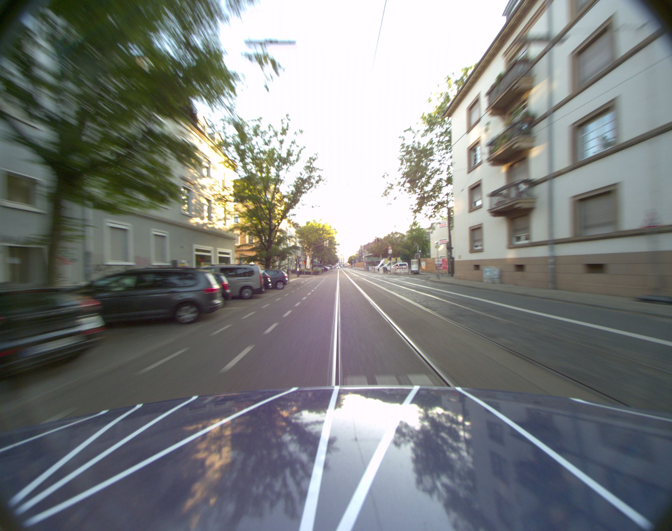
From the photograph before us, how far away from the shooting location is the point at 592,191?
9.66 m

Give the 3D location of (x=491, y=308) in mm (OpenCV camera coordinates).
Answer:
(5701, 1480, 8711)

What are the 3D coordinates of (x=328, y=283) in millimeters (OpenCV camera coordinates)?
(-866, 1493, 23255)

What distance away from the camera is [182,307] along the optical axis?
6971 millimetres

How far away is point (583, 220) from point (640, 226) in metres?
2.18

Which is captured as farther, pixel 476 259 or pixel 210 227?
pixel 210 227

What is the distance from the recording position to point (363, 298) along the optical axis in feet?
39.7

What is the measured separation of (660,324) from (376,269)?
163 feet

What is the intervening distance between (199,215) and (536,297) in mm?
21467

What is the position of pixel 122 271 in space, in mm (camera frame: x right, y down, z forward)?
(-10586, 146, 11614)

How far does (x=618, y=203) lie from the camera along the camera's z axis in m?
8.76

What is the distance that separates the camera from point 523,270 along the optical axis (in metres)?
13.8

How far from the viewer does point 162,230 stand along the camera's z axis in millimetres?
14299

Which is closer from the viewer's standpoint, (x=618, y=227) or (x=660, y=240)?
(x=660, y=240)

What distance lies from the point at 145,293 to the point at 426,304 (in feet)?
31.4

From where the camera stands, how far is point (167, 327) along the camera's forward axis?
7.06 m

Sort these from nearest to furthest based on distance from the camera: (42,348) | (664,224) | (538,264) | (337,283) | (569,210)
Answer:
(42,348), (664,224), (569,210), (538,264), (337,283)

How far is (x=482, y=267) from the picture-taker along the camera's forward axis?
1719 centimetres

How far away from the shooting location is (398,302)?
34.1 ft

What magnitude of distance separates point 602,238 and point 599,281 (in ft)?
5.62

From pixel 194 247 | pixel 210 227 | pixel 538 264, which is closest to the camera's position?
pixel 538 264

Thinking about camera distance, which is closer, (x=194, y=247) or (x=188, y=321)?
(x=188, y=321)

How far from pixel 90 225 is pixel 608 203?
2129 centimetres
